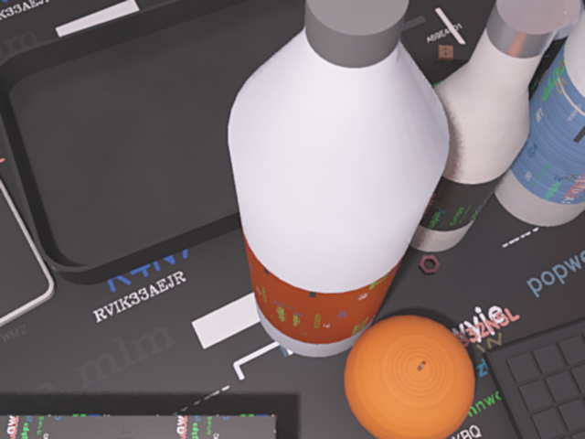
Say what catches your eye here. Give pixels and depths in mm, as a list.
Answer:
- bottle (334, 171): 233 mm

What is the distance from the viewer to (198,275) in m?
0.488

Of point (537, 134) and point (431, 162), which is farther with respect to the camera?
point (537, 134)

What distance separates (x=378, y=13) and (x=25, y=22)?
18.54 inches

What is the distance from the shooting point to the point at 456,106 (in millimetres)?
352

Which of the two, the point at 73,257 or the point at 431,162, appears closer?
the point at 431,162

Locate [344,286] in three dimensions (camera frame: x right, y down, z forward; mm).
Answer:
(24, 31, 315)

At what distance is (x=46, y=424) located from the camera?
37.5 centimetres

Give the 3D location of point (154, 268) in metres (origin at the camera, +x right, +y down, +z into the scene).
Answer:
(-0.100, 0.036, 0.490)

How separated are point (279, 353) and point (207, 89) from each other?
0.730 ft

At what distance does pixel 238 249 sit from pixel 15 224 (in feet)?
0.540

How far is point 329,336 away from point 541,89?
20.2 cm

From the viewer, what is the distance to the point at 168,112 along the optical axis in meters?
0.537

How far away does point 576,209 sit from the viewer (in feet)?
1.577

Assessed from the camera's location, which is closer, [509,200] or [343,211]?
[343,211]

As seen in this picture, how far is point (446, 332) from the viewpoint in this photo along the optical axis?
0.411m

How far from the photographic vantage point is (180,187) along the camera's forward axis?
20.13 inches

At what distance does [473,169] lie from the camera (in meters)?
0.374
